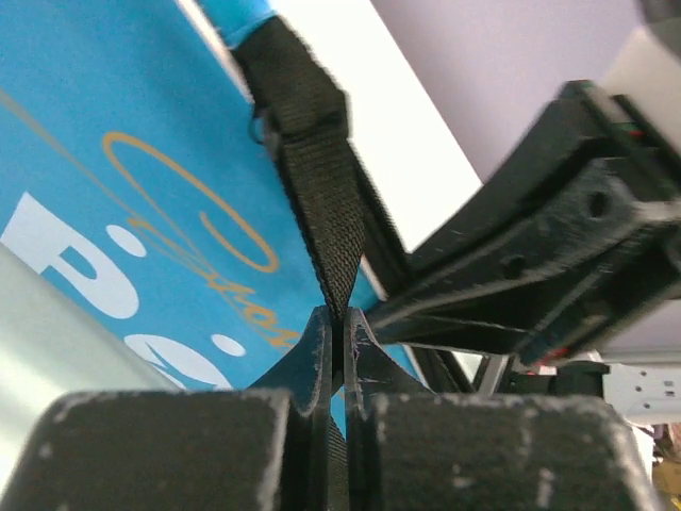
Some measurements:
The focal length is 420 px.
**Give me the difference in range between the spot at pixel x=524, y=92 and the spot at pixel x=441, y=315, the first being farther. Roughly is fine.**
Something like 456 mm.

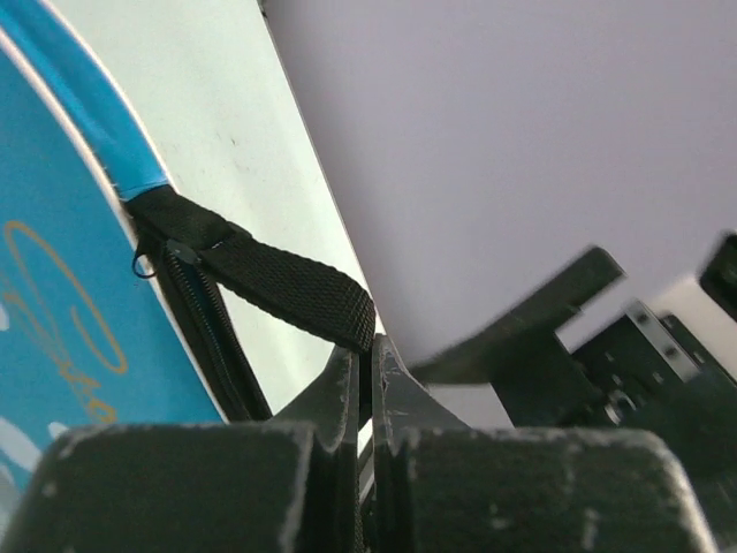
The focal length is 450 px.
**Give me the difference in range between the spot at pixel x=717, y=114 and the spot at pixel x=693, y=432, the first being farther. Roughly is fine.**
Something like 362 mm.

